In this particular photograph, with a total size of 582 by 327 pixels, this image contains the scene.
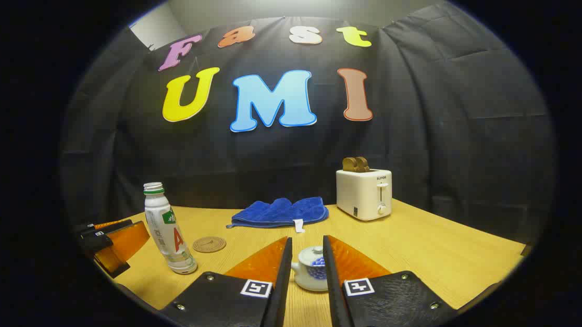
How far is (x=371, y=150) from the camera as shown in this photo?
0.487 m

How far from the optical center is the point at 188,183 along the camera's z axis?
1.571 ft

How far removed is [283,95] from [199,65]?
365 mm

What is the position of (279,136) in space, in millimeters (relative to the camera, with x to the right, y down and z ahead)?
(-34, -85, 458)

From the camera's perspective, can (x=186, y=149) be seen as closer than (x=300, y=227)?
No

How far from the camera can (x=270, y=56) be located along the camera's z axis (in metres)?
0.452

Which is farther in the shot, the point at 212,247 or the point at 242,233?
the point at 242,233

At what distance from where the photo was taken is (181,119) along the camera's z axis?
451 millimetres

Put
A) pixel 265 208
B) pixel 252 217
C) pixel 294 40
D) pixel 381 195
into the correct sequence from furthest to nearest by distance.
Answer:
pixel 294 40 → pixel 265 208 → pixel 252 217 → pixel 381 195

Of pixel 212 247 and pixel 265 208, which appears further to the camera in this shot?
pixel 265 208

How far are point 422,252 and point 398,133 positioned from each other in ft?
1.520

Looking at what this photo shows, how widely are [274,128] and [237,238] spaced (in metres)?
0.332

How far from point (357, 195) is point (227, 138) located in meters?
0.384

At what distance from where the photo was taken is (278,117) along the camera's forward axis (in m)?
0.456

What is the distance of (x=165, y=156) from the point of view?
46.5 centimetres

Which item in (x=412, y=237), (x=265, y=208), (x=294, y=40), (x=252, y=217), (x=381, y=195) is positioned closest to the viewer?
(x=412, y=237)

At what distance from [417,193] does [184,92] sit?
885 mm

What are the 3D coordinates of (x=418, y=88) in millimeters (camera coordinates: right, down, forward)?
(487, -337, 439)

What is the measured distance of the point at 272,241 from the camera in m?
0.270

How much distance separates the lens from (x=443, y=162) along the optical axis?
0.349m

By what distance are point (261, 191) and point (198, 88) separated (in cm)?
44.2

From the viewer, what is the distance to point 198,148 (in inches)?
18.08

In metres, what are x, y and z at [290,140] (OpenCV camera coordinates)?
(-0.002, -0.074, 0.461)
